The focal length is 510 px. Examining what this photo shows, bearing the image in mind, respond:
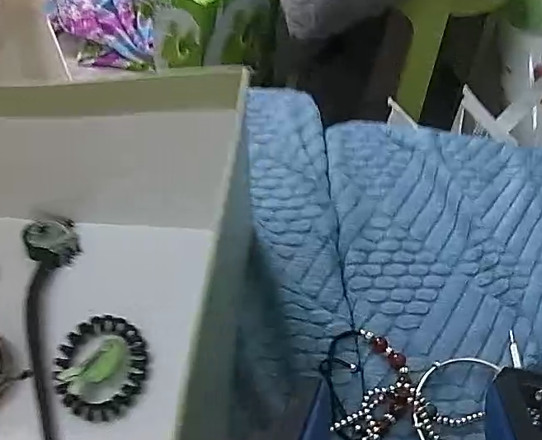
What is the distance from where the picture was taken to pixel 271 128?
36.0cm

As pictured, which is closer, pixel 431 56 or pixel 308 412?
pixel 308 412

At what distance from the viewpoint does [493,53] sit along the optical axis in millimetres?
739

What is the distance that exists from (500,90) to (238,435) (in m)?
0.70

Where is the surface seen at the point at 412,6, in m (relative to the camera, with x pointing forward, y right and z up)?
(0.583, 0.164, 0.273)

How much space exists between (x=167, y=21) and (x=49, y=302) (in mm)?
555

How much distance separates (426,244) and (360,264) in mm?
47

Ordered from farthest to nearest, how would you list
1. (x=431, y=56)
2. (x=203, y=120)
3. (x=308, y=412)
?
1. (x=431, y=56)
2. (x=203, y=120)
3. (x=308, y=412)

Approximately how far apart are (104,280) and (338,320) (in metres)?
0.13

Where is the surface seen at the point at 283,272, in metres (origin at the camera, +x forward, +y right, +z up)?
(0.276, 0.007, -0.028)

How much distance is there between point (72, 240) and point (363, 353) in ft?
0.58

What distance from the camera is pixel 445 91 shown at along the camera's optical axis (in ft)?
2.29

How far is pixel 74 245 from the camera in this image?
0.28 metres

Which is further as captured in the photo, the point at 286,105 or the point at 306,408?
the point at 286,105

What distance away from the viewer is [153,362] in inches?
9.48

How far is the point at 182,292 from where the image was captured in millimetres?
268

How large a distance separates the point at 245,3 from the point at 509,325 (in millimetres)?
615

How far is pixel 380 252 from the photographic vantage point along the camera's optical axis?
28.9cm

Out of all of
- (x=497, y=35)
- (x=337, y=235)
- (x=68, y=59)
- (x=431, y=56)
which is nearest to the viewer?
(x=337, y=235)

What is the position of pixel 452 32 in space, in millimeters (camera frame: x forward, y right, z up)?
(677, 251, 281)

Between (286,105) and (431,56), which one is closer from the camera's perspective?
(286,105)

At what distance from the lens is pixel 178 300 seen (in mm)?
264

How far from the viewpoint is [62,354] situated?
0.793ft
